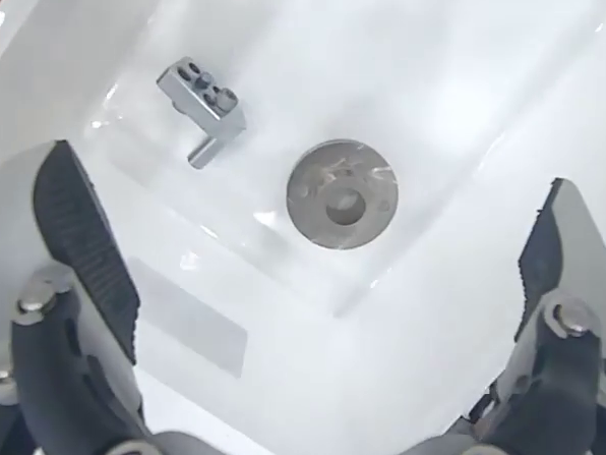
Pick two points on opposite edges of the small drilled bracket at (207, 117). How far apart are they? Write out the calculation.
Actual span ≈ 4.7 cm
Opposite edges: (183, 58), (221, 150)
Span in the image = sqrt((221 - 183)^2 + (150 - 58)^2) = 100 px
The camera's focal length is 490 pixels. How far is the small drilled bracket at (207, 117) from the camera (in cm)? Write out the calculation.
Distance = focal length * actual span / span in the image = 490 * 4.7 / 100 = 23.0 cm
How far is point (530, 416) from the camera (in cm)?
7.1
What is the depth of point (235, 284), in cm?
26.4
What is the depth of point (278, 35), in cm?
23.4
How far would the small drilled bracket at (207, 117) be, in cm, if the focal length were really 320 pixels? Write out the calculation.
Distance = focal length * actual span / span in the image = 320 * 4.7 / 100 = 15.0 cm
